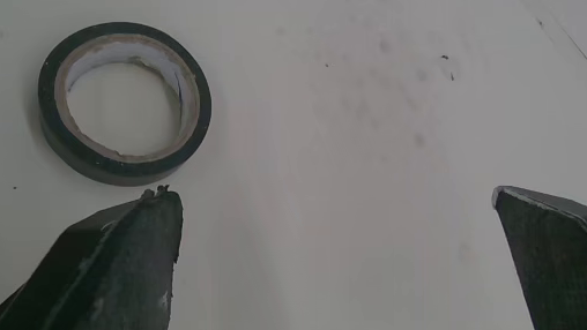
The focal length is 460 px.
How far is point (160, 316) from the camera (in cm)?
8.4
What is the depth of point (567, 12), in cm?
32.4
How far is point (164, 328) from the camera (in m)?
0.087
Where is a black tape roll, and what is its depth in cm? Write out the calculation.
Location: (114, 42)
Edge pixels: (39, 103), (210, 103)
Size in pixels = 210 − 39 = 171 px
Actual size ≈ 5.1 cm
Distance from the camera = focal length × actual size ÷ size in pixels = 460 × 5.1 ÷ 171 = 13.7 cm
